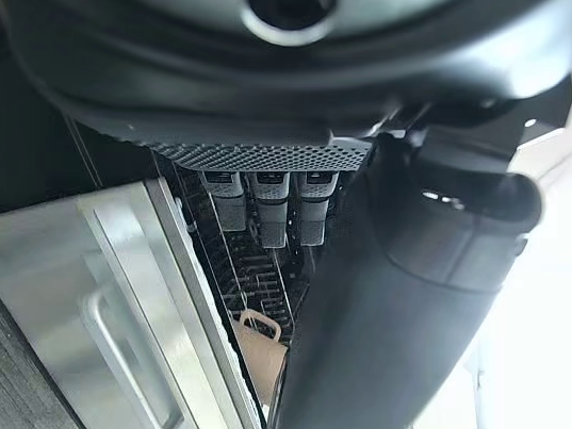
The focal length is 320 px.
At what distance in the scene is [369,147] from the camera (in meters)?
0.08

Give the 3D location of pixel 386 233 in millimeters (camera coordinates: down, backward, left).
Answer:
(4, -63, -20)

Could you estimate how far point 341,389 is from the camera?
0.264 ft

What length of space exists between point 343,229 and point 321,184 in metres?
0.07

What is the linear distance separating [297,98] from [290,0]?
1.4 centimetres

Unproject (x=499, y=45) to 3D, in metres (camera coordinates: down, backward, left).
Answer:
(-0.025, -0.048, -0.031)

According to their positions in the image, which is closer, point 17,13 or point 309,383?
point 17,13

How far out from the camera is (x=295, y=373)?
8.8cm

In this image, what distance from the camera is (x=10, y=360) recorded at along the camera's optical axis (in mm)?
625

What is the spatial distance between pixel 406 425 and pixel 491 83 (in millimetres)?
81

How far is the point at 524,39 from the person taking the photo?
1.85 inches

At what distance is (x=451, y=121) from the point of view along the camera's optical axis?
58mm

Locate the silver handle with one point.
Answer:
(134,363)

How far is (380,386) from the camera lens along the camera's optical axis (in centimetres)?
7.6

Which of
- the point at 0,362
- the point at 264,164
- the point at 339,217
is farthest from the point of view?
the point at 0,362

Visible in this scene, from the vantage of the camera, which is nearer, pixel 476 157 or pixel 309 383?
pixel 476 157

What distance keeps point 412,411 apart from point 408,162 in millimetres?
62

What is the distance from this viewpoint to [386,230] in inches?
2.49
